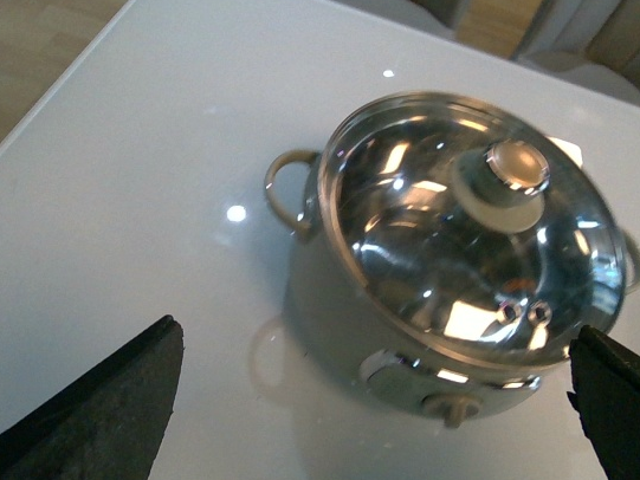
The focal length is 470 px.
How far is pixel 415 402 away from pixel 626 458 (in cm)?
26.4

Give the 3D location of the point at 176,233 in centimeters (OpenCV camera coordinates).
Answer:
(-13.4, -0.6, 44.6)

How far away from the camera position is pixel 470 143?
1.351ft

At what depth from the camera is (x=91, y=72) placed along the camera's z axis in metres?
0.536

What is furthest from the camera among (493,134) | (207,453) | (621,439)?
(493,134)

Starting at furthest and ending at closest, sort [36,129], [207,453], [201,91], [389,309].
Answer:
[201,91]
[36,129]
[207,453]
[389,309]

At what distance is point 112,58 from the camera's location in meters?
0.554

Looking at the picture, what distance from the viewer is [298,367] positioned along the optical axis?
1.330ft

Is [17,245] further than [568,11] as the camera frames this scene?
No

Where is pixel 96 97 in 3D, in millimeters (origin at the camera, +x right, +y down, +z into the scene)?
(-244, -156, 517)

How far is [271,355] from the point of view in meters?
0.406

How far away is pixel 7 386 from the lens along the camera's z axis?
1.168 ft

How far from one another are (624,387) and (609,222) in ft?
1.104

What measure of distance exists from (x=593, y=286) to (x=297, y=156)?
244mm

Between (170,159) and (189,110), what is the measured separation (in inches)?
2.97

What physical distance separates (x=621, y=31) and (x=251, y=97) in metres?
1.209

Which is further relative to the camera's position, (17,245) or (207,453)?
(17,245)

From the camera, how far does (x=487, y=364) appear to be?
0.284 metres

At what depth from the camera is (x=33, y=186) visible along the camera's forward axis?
44.3 cm

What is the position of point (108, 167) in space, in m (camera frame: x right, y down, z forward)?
(-0.209, -0.072, 0.470)

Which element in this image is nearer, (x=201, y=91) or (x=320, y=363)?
(x=320, y=363)

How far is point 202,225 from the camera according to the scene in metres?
0.456
